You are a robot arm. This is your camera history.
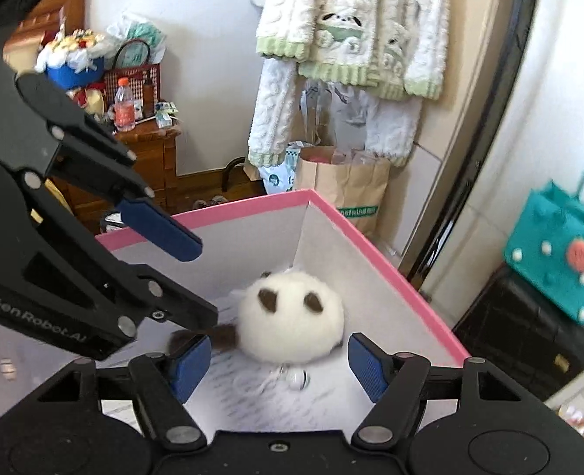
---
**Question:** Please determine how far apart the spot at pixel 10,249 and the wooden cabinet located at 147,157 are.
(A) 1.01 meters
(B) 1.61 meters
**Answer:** (A) 1.01 meters

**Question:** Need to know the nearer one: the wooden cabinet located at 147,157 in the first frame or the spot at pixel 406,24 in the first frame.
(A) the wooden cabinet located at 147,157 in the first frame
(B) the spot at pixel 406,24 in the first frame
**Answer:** (B) the spot at pixel 406,24 in the first frame

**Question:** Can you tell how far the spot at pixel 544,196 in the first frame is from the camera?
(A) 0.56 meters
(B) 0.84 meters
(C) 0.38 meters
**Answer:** (A) 0.56 meters

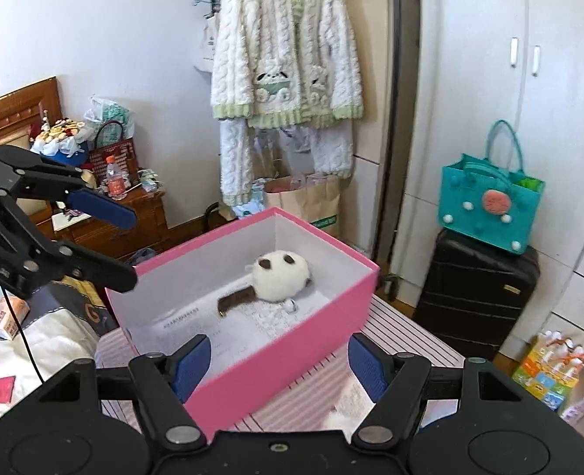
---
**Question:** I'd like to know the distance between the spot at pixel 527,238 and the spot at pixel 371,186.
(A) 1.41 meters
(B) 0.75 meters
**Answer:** (B) 0.75 meters

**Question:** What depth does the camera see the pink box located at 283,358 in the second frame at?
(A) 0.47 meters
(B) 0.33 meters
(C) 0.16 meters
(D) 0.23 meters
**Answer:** (B) 0.33 meters

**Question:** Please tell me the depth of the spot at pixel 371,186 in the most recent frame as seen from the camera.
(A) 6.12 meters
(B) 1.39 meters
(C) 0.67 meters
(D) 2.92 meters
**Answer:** (B) 1.39 meters

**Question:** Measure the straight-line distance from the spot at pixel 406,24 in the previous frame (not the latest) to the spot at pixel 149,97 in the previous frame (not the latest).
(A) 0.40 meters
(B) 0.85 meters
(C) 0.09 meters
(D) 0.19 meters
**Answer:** (B) 0.85 meters

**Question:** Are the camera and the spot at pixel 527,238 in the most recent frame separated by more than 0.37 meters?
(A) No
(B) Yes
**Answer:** (B) Yes

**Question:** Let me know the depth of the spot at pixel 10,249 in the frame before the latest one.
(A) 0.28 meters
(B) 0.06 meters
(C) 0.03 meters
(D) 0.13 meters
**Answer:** (B) 0.06 meters

